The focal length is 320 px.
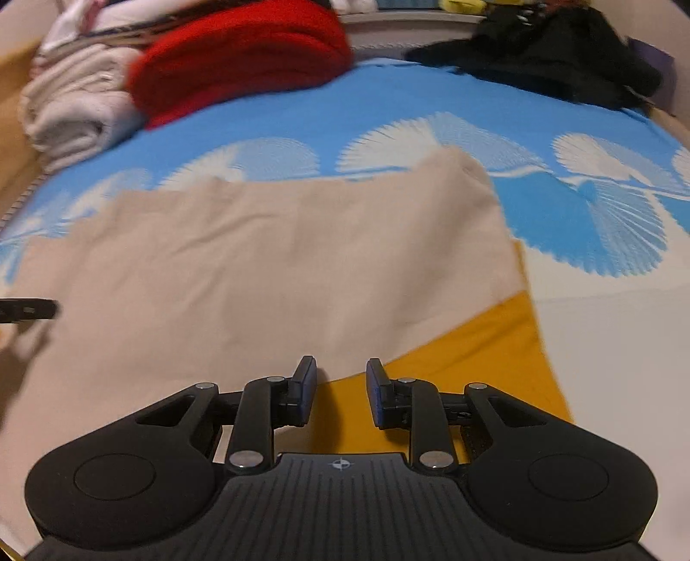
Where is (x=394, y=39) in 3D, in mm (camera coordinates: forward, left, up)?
(888, -185, 898)

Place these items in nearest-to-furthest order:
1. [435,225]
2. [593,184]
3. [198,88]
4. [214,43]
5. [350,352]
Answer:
[350,352], [435,225], [593,184], [214,43], [198,88]

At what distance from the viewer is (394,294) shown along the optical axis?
0.568ft

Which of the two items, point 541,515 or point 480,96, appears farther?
point 480,96

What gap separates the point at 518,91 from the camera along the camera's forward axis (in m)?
0.516

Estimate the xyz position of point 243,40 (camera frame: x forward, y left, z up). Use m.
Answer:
(0.516, 0.214, 0.537)

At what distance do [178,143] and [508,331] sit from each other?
0.669 m

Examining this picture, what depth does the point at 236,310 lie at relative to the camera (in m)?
0.170

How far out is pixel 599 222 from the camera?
0.811 ft

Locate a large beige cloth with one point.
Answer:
(258, 276)

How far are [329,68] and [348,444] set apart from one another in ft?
2.405

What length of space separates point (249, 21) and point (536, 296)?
2.373 feet

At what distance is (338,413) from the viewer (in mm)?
133

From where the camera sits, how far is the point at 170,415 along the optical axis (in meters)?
0.073

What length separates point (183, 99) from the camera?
64.2 cm

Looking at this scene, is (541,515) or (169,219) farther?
(169,219)

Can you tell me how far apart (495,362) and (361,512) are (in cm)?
13.2

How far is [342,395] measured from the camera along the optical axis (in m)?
0.139
